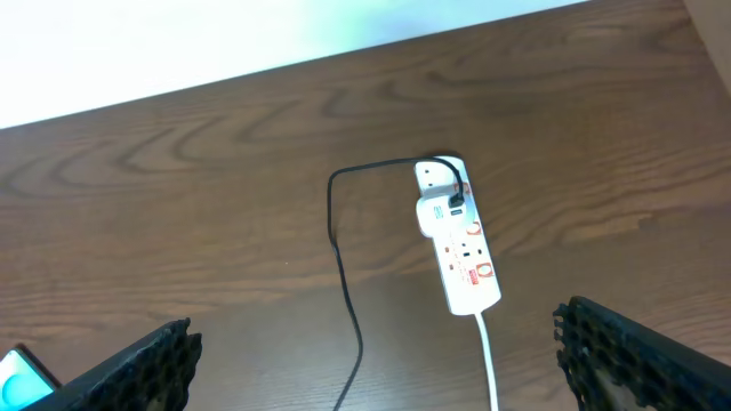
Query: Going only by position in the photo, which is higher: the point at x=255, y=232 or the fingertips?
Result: The point at x=255, y=232.
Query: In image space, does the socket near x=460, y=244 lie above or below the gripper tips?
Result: Above.
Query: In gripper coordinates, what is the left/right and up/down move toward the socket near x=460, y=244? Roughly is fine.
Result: Right: 12 cm; down: 17 cm.
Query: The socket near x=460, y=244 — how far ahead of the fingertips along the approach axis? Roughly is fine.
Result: 33 cm.
